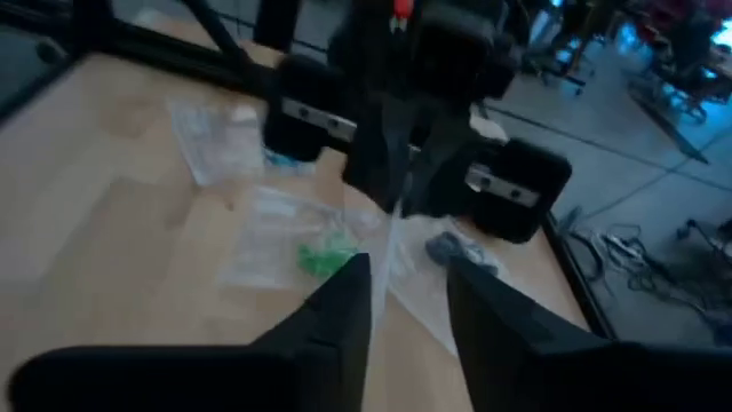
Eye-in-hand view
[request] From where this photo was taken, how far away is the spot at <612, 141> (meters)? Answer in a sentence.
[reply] The spot at <612, 141> appears at a camera distance of 3.27 meters.
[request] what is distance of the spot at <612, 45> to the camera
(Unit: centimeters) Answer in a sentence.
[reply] The spot at <612, 45> appears at a camera distance of 477 centimeters.
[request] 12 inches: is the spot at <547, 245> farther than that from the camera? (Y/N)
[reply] Y
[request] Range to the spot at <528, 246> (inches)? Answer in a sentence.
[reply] The distance between the lens and the spot at <528, 246> is 22 inches.
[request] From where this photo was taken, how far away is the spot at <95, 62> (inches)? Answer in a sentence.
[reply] From where the picture was taken, the spot at <95, 62> is about 20 inches away.
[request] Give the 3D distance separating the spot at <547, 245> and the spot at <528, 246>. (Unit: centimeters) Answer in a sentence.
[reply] The real-world distance between the spot at <547, 245> and the spot at <528, 246> is approximately 4 centimeters.
